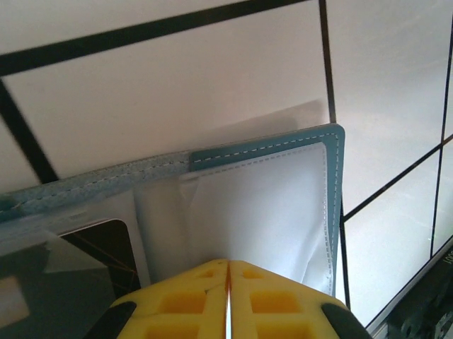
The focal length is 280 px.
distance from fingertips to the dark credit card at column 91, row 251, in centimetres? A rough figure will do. 4 centimetres
